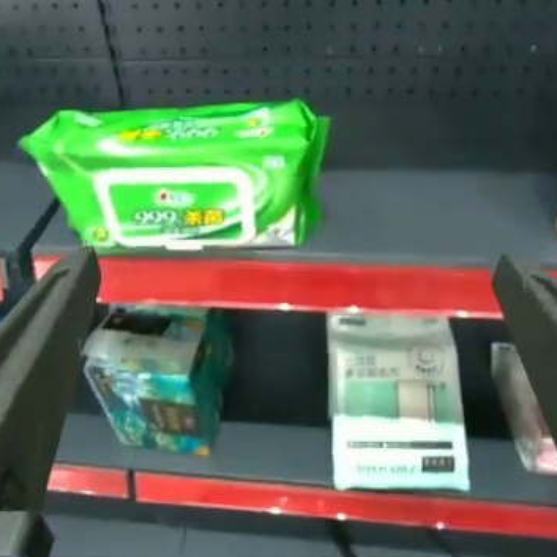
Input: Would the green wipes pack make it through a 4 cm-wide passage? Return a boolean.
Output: false
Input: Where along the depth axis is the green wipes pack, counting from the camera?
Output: 36.1 cm
